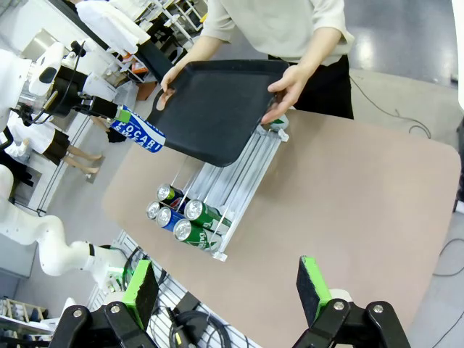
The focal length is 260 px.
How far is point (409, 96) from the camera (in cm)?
144.2
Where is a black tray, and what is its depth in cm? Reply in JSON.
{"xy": [220, 103], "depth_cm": 63.7}
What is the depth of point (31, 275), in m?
3.194
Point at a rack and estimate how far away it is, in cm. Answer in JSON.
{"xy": [228, 188], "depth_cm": 73.7}
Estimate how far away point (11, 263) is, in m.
2.982
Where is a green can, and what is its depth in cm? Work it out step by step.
Pixel: (189, 233)
Edge pixels: (192, 245), (201, 227)
Span in the image = √((201 - 192)² + (245 - 227)²) = 20 px
Actual span ≈ 4.6 cm
Depth = focal length × actual span / span in the image = 260 × 4.6 / 20 = 59.8 cm
